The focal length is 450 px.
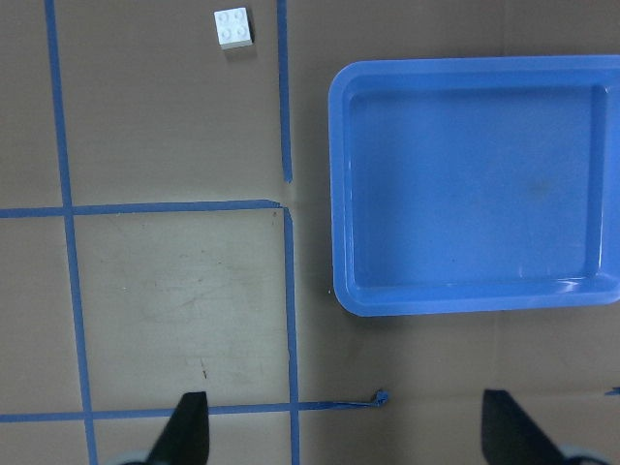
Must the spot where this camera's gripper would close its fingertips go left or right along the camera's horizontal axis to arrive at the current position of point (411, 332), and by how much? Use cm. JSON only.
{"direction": "right", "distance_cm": 10.0}

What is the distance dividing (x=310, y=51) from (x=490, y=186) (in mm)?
241

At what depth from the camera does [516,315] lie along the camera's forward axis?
51.0 cm

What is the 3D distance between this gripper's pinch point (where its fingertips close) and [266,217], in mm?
349

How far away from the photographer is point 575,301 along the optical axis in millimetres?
476

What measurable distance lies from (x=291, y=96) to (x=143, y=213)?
0.674 ft

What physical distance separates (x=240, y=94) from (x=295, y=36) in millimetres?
83

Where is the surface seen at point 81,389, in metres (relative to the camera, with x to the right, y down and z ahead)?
(-0.268, 0.181, 0.522)

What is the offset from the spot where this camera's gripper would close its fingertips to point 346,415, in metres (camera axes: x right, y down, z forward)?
(0.027, 0.154, 0.365)

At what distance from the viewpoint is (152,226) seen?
0.497 meters

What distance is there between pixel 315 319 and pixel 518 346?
0.235 metres

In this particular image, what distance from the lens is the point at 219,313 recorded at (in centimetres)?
51.0

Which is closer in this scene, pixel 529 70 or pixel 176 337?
pixel 529 70

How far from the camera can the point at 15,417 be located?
1.722ft

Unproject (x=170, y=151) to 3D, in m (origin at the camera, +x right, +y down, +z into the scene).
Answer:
(-0.153, -0.090, 0.486)

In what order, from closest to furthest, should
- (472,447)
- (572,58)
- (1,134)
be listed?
(572,58), (1,134), (472,447)

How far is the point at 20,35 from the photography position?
0.470 meters

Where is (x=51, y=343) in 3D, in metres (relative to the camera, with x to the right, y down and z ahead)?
(-0.299, 0.125, 0.514)

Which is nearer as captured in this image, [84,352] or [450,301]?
[450,301]

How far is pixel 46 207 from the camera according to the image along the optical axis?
0.494 metres

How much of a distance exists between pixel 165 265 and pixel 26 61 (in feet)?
0.853

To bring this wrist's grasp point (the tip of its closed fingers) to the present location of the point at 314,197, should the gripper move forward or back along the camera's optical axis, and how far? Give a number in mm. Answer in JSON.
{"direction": "forward", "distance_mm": 332}

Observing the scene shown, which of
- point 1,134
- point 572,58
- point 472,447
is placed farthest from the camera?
point 472,447

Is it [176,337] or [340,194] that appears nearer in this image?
[340,194]

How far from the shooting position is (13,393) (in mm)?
523

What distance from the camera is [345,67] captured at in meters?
0.443

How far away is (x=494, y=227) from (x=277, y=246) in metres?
0.240
